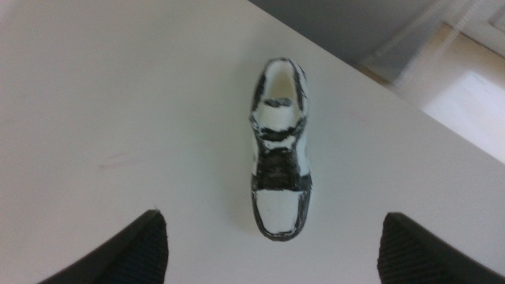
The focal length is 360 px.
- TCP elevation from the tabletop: 228 millimetres
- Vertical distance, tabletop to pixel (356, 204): 0 millimetres
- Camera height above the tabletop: 350 millimetres
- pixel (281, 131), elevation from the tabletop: 64 millimetres
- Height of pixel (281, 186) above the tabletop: 43 millimetres
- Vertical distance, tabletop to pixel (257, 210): 32 millimetres
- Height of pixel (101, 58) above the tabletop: 0 millimetres
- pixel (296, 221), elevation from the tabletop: 30 millimetres
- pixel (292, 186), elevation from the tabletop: 42 millimetres
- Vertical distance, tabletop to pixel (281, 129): 64 millimetres
